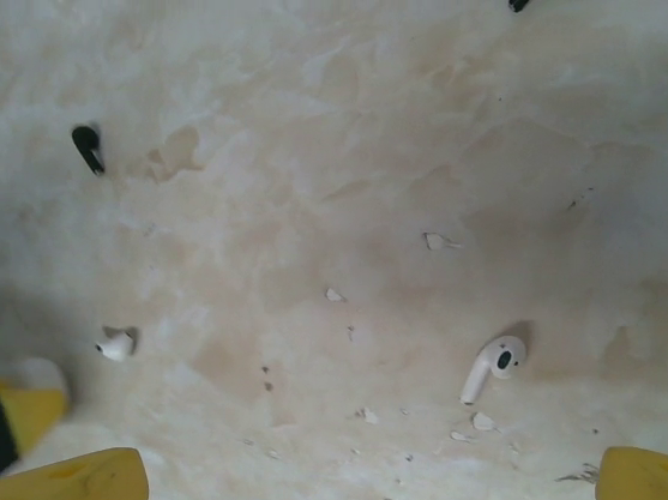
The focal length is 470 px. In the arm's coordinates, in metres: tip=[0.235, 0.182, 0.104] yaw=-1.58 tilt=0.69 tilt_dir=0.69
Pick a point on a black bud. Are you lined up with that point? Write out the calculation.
Black bud: at (88, 146)
Spot straight below the gripper: (490, 399)
Error right in the image ~ -0.234 m
Error up in the image ~ 0.135 m
Image right, in the arm's axes = (cos(yaw), sin(yaw)) = (cos(-1.58), sin(-1.58)) = (-0.009, -1.000)
Image up, in the arm's axes = (-sin(yaw), cos(yaw)) = (1.000, -0.009)
Move = error right * image right + error up * image up = -0.234 * (-0.009, -1.000) + 0.135 * (1.000, -0.009) = (0.137, 0.233) m
Target = tip + move = (0.235, 0.182) + (0.137, 0.233) = (0.372, 0.415) m
Length of the move = sqrt(0.137**2 + 0.233**2) = 0.270 m
Lined up (within 0.02 m)? 0.270 >= 0.02, so no
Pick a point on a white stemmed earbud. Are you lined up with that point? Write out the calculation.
White stemmed earbud: at (493, 367)
Spot straight below the gripper: (490, 399)
Error right in the image ~ 0.004 m
Error up in the image ~ 0.013 m
Image right, in the arm's axes = (cos(yaw), sin(yaw)) = (cos(-1.58), sin(-1.58)) = (-0.009, -1.000)
Image up, in the arm's axes = (-sin(yaw), cos(yaw)) = (1.000, -0.009)
Move = error right * image right + error up * image up = 0.004 * (-0.009, -1.000) + 0.013 * (1.000, -0.009) = (0.013, -0.004) m
Target = tip + move = (0.235, 0.182) + (0.013, -0.004) = (0.248, 0.178) m
Length of the move = sqrt(0.013**2 + (-0.004)**2) = 0.014 m
Lined up (within 0.02 m)? 0.014 < 0.02, so yes
